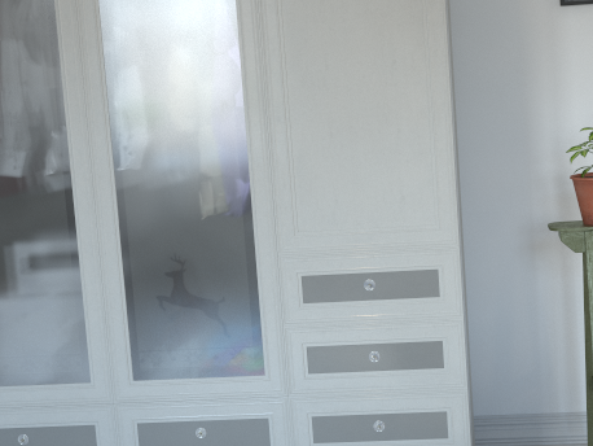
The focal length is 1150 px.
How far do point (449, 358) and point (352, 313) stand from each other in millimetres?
281

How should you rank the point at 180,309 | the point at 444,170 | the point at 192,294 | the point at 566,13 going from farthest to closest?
the point at 192,294 → the point at 180,309 → the point at 566,13 → the point at 444,170

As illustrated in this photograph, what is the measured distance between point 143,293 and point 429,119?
2993 mm

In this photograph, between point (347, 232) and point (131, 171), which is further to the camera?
point (131, 171)

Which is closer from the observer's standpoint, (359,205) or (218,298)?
(359,205)

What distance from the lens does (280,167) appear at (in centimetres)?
299

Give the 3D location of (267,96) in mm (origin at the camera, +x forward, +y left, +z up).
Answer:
(2973, 74, 327)

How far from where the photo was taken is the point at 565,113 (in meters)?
3.59

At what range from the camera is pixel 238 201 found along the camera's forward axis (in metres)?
5.27

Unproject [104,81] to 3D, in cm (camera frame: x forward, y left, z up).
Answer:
(304, 50, 37)

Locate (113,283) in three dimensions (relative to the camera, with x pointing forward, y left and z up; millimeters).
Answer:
(3108, 486, -160)

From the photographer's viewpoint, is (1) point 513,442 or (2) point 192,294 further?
(2) point 192,294

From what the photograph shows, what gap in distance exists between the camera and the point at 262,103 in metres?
2.98

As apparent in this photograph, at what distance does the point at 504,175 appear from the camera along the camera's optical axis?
364 cm

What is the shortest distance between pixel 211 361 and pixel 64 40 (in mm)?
2541

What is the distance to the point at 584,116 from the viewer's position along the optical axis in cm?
358

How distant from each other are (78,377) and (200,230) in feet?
3.23

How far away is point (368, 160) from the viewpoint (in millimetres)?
2961

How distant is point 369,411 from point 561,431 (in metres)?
0.94

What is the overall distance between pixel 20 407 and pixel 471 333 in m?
1.43

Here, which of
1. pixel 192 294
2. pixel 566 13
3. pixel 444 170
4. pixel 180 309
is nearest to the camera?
pixel 444 170

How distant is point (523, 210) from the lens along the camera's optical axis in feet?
12.0

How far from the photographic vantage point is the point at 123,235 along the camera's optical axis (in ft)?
19.5
